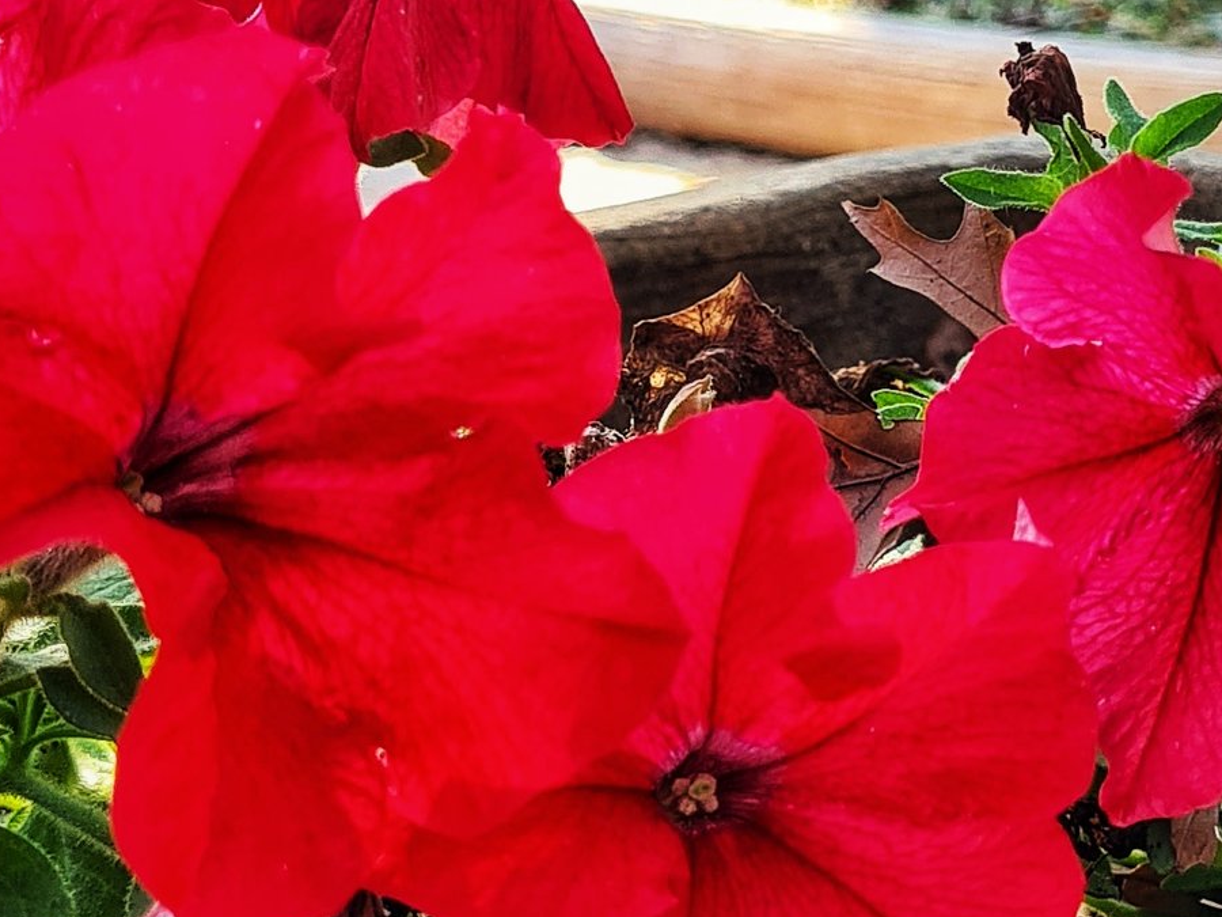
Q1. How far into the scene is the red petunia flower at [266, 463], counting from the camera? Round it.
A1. Its depth is about 0.34 metres.

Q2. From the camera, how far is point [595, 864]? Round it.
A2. I'd say 0.35 metres.

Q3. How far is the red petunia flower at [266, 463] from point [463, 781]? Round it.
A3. They're about 0.04 metres apart.

